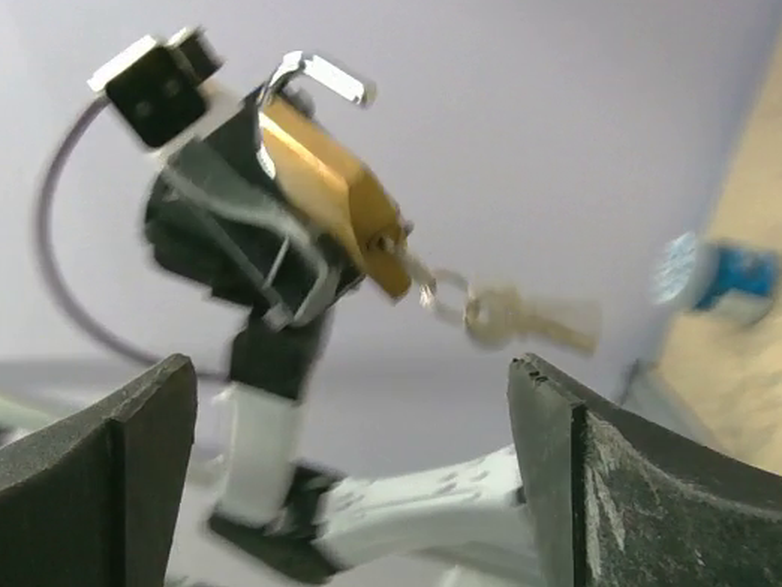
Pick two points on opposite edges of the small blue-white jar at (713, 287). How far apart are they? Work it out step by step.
Physical size ≈ 5.8 cm
Edge pixels: (708, 312), (725, 242)
Apparent size = √((725 - 708)² + (312 - 242)²) = 72 px
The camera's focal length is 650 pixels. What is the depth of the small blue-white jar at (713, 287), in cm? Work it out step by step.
Distance = focal length · physical size / apparent size = 650 · 5.8 / 72 = 52.4 cm
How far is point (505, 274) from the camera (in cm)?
76.1
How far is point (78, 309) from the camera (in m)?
0.85
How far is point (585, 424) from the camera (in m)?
0.10
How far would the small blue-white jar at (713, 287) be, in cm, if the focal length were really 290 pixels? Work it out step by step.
Distance = focal length · physical size / apparent size = 290 · 5.8 / 72 = 23.4 cm
